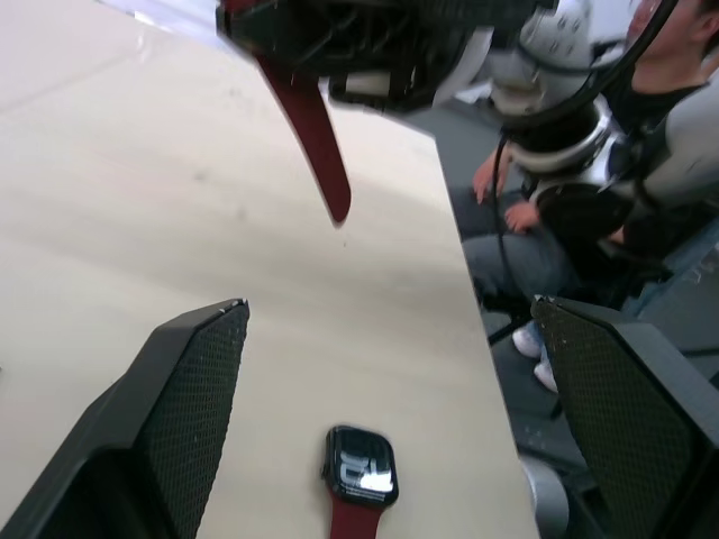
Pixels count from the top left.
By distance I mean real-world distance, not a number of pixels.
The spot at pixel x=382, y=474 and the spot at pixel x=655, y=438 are 174mm apart.
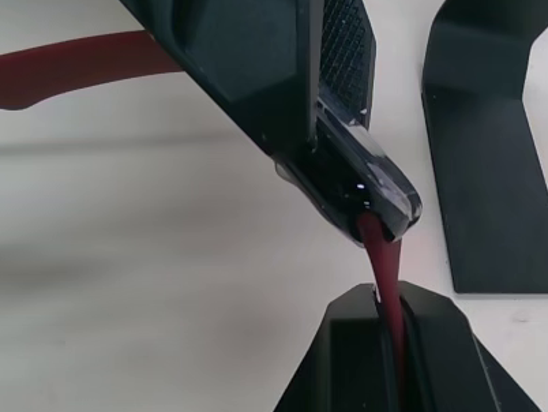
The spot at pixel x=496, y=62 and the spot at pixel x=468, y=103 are 22mm apart.
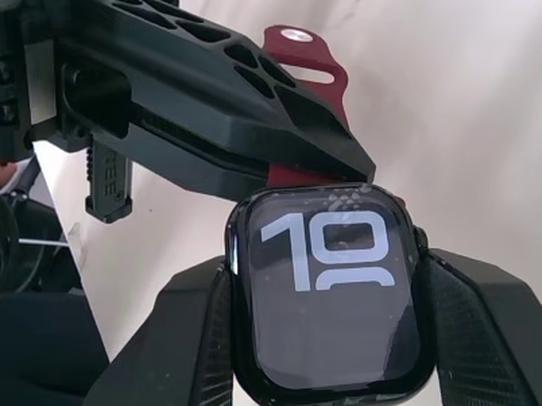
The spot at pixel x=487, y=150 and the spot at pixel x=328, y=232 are 72mm apart.
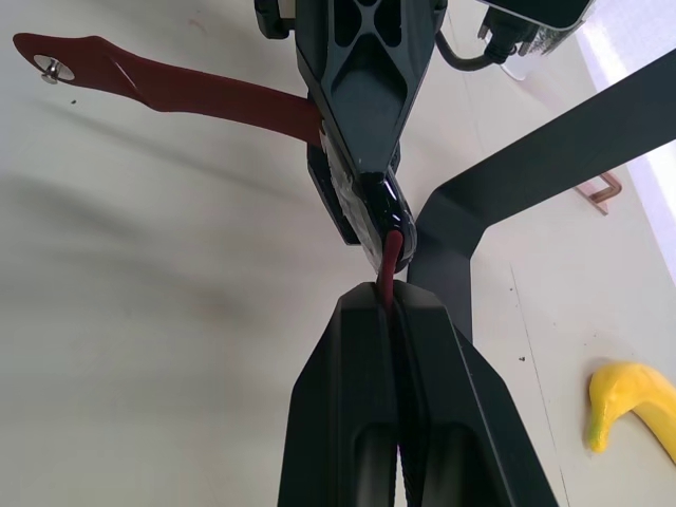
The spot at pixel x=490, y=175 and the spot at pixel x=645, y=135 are 72mm apart.
